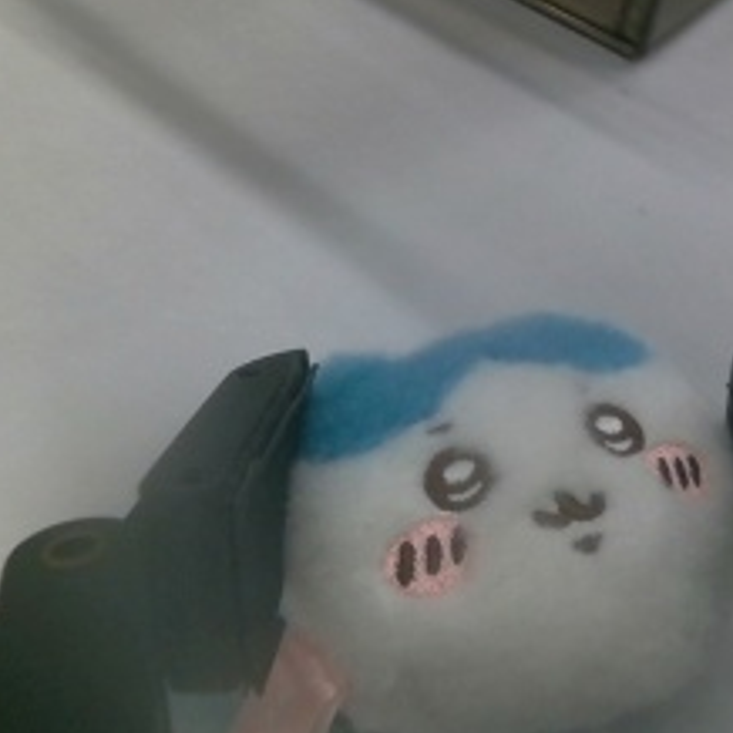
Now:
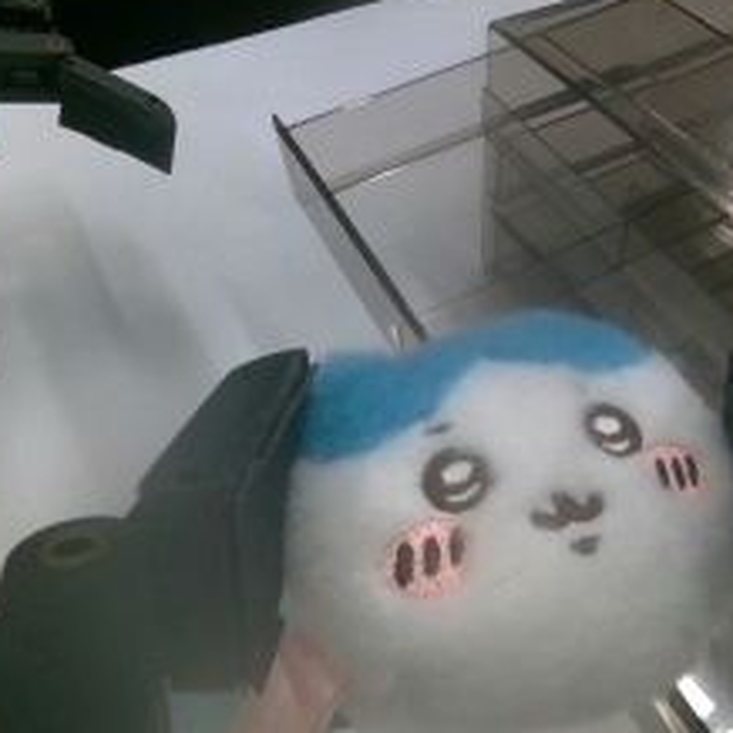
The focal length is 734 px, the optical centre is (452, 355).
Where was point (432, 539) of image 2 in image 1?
moved
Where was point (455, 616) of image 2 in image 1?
moved
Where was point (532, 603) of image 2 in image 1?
moved
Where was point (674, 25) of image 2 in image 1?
out of view
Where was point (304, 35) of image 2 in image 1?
out of view
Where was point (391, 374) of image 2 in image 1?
moved
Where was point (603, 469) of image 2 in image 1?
moved
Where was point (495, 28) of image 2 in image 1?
out of view
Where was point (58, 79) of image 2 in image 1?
out of view
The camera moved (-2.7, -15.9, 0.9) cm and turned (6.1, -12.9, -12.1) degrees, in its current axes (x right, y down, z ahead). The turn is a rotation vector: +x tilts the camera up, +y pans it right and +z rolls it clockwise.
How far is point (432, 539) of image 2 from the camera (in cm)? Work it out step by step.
In image 1: it moved, so can't triangulate
Depth ≈ 6.8 cm
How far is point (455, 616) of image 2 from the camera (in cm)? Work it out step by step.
In image 1: it moved, so can't triangulate
Depth ≈ 6.7 cm
